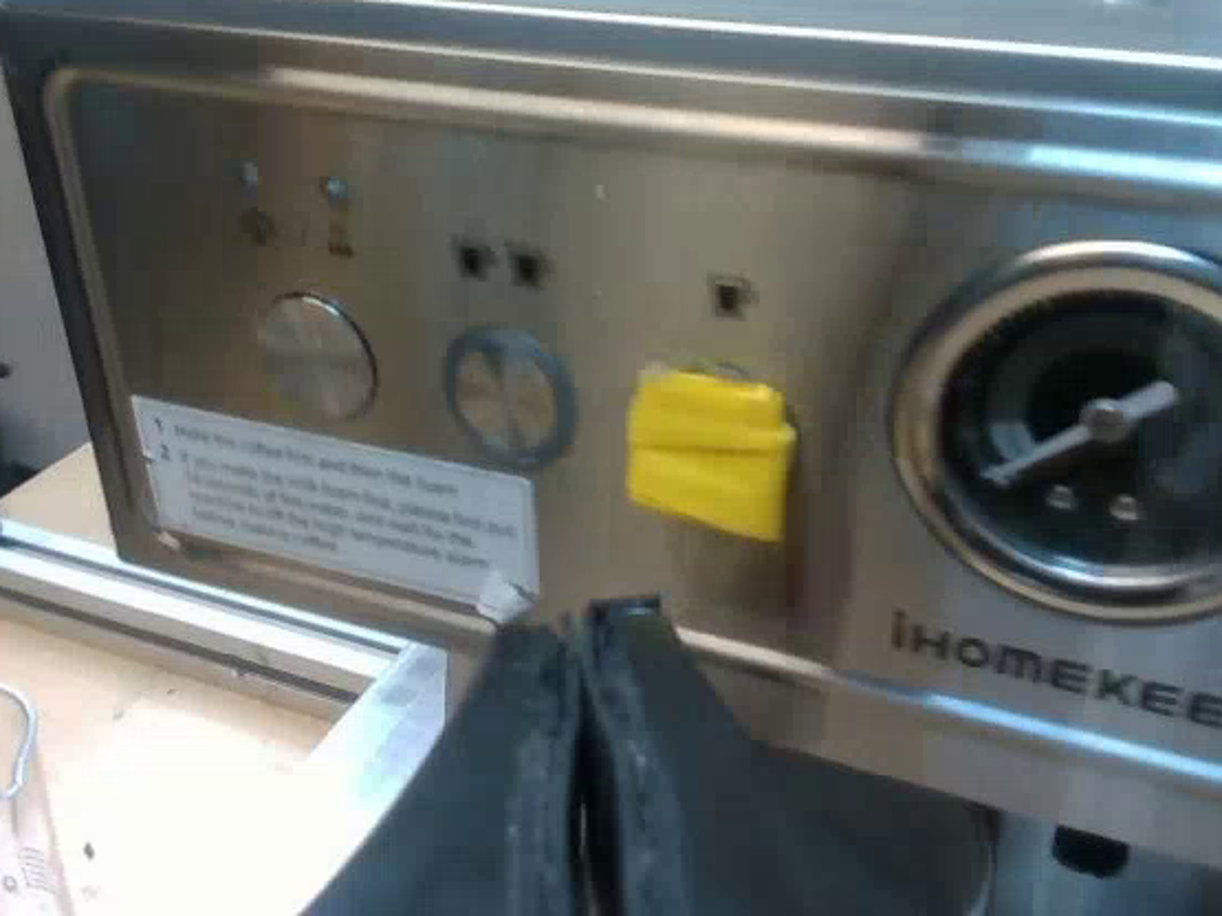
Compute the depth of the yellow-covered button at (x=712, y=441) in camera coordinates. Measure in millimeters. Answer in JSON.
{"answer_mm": 170}
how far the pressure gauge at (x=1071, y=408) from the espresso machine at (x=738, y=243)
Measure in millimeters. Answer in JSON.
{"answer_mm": 43}
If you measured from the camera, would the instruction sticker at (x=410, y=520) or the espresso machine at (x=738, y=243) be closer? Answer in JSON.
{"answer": "espresso machine"}
